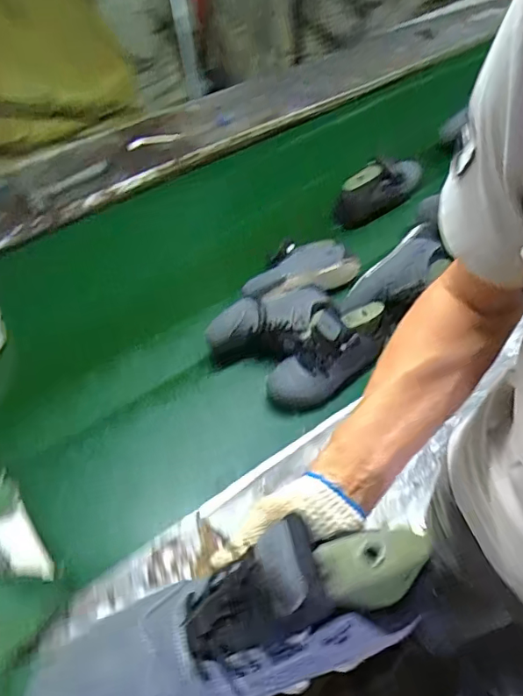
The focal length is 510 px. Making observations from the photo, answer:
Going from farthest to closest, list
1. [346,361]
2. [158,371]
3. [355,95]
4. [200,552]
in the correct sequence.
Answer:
[355,95] → [158,371] → [346,361] → [200,552]

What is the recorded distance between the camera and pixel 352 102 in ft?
4.787

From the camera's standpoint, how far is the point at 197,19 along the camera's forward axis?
192.8 cm

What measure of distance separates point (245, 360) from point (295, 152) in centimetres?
73.6

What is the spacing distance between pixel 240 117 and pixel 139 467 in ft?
3.149

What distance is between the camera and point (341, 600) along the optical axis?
13.49 inches

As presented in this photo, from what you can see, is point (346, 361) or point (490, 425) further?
point (346, 361)

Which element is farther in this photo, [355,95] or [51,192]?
[355,95]

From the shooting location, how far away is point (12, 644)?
2.060 feet

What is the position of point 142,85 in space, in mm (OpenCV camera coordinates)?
(-478, -1057, 2060)

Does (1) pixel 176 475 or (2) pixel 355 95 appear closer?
(1) pixel 176 475

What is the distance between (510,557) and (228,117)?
1220 mm

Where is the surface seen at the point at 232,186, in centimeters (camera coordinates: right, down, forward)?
(-7.9, -44.8, 141.6)

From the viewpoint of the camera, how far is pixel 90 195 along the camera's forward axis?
3.884ft

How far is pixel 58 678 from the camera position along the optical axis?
0.335 m

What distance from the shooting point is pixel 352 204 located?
3.771 ft

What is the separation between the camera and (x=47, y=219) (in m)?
1.155

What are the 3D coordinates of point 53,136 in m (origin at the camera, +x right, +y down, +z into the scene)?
(-0.711, -0.723, 1.747)

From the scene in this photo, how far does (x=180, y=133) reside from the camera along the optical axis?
1325 millimetres

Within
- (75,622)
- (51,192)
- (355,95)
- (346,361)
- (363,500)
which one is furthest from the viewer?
(355,95)

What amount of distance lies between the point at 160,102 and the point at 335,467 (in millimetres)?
2024

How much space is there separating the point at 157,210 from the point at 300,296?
0.524m

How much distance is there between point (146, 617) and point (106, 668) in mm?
39
